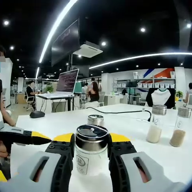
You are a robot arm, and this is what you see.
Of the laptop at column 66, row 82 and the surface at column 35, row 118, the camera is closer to the surface at column 35, row 118.
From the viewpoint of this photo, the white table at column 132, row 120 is 45 cm away.
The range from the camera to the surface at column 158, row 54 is 245 cm.
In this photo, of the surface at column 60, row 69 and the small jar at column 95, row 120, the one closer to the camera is the small jar at column 95, row 120.
